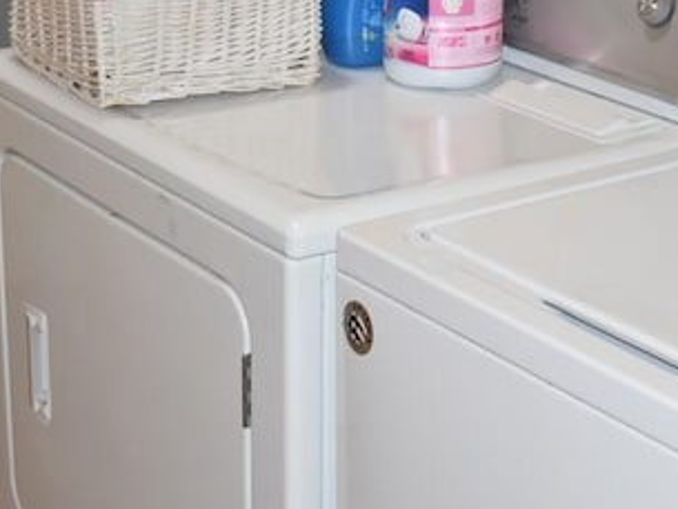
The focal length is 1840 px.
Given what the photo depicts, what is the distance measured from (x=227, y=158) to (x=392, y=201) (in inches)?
7.0

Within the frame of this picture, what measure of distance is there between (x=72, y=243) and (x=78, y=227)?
3 centimetres

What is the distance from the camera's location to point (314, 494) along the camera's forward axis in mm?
1575

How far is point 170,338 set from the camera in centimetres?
169

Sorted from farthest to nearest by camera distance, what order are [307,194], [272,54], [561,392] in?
[272,54]
[307,194]
[561,392]

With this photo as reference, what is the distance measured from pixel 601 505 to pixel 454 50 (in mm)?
665

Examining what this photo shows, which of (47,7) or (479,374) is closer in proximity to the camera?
(479,374)

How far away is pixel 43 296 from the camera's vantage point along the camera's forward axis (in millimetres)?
1939

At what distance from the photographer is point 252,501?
1.62 meters

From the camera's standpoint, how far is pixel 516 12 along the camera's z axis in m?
1.94

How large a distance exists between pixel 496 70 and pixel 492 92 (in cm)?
4

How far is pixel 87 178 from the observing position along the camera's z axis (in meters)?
1.77

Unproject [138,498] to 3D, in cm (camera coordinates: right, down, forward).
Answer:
(-20, 24, 182)

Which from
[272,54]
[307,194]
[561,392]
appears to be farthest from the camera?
[272,54]

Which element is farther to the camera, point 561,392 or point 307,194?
point 307,194

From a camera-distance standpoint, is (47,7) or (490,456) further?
(47,7)

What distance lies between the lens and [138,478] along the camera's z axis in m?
1.81

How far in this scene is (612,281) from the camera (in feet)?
4.49

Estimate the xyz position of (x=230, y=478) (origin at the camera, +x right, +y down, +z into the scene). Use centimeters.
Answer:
(-10, 20, 164)

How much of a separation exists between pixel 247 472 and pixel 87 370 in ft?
1.05

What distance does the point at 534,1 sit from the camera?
1913 millimetres

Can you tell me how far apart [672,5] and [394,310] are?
517 millimetres

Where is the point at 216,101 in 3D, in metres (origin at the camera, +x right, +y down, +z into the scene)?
(-0.12, -0.15, 1.80)
